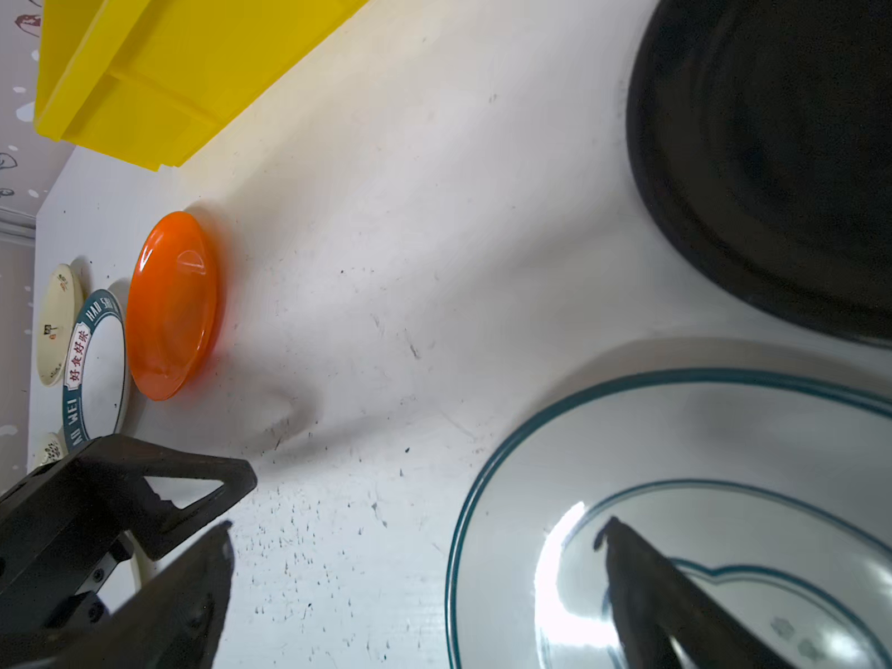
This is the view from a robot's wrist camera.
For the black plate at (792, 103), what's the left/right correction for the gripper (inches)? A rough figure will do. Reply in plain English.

To line the gripper up with the black plate at (792, 103), it needs to move 5 inches to the right.

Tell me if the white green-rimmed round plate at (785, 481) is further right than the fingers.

yes

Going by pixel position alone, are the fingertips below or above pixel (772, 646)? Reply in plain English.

In the photo, the fingertips are above pixel (772, 646).

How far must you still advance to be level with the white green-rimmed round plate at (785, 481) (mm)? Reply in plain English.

To be level with the white green-rimmed round plate at (785, 481), the gripper must still advance 21 millimetres.

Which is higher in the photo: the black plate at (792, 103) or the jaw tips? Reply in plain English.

In the photo, the black plate at (792, 103) appears higher than the jaw tips.

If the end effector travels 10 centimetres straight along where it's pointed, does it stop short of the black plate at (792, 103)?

no

